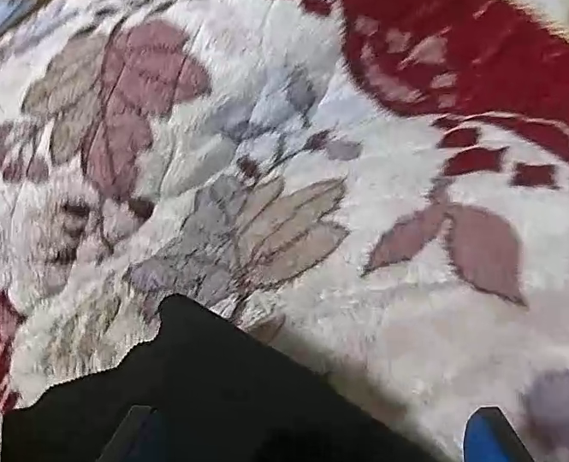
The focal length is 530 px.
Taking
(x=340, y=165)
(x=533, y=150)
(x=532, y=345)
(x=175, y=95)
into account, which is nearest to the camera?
(x=532, y=345)

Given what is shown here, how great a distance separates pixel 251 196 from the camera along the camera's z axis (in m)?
0.31

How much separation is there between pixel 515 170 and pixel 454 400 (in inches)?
4.97

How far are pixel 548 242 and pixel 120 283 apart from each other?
232 mm

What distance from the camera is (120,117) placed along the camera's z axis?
0.35m

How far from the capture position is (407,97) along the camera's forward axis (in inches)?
13.34

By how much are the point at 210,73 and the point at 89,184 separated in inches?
4.44

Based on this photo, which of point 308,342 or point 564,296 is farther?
point 308,342

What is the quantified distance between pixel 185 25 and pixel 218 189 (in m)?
0.13

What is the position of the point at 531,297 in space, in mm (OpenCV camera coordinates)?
(90, 23, 176)

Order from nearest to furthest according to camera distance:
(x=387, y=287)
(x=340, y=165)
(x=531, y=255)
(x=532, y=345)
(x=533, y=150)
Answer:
(x=532, y=345) → (x=531, y=255) → (x=387, y=287) → (x=533, y=150) → (x=340, y=165)

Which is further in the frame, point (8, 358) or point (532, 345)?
point (8, 358)

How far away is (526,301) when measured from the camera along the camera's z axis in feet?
0.57

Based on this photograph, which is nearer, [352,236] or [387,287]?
[387,287]

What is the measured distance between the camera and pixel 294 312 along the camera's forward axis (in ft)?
0.73

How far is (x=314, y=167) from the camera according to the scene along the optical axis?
311 mm

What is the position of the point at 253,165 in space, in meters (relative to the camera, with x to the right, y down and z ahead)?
(-0.020, -0.043, 0.339)

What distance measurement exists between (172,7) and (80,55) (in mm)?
81

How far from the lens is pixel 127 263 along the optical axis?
0.32 meters

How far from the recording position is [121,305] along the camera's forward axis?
0.28m

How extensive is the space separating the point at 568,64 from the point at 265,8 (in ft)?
0.69

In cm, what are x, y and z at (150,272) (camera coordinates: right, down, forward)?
(-7.7, 2.3, 29.4)

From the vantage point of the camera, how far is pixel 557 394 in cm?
13.3
